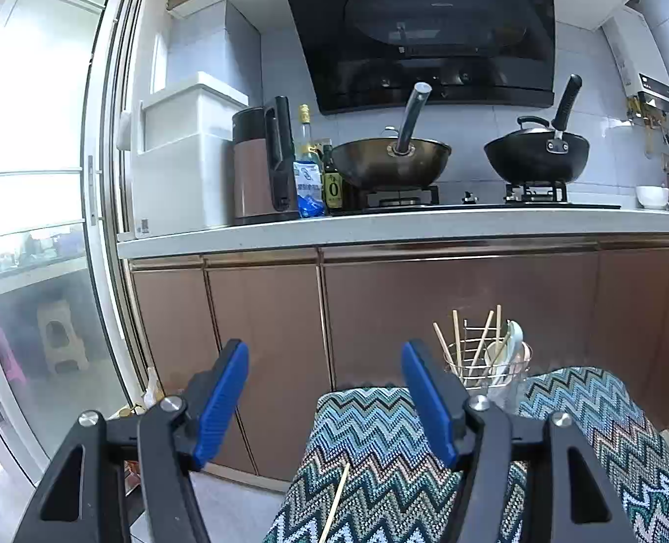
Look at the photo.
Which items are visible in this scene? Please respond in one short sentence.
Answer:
The scene includes two pans on a stove, a range hood, a kettle, bottles, a white container, brown cabinets, a patterned cloth, chopsticks and a wire holder.
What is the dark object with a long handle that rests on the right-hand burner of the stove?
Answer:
It is a black wok-style pan with a lid.
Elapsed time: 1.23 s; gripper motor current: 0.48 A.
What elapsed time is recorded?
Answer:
The recorded elapsed time is 1.23 s.
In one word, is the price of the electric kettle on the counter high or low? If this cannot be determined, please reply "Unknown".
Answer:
Unknown
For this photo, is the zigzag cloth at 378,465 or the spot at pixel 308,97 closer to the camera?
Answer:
zigzag cloth at 378,465
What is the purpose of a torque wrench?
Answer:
A torque wrench is used to tighten a fastener to a specified torque.
